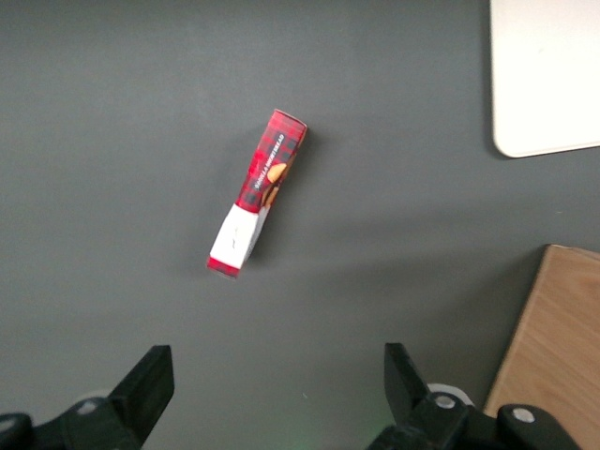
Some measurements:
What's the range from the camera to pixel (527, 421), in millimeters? 91 mm
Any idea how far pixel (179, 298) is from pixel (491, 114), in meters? 0.528 m
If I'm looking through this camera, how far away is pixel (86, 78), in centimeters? 49.1 cm
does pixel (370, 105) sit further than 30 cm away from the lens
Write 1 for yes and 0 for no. 1
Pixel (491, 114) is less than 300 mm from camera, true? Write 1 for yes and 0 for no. 0
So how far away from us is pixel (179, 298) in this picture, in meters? 0.566 m
